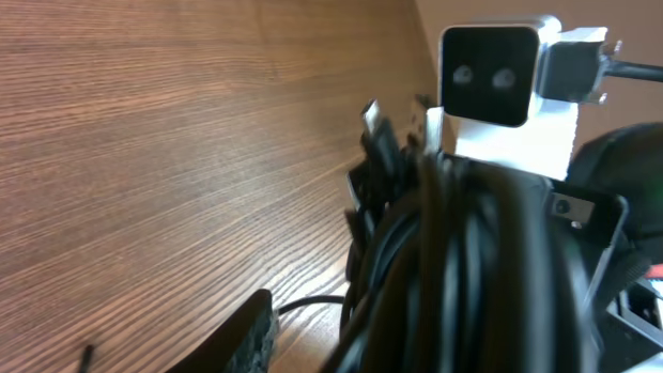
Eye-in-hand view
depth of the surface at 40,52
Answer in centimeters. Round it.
~24 cm.

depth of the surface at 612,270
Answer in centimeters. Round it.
~19 cm.

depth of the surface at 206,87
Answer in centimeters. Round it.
~33 cm.

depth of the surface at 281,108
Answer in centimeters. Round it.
~40 cm.

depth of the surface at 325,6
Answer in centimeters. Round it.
~48 cm.

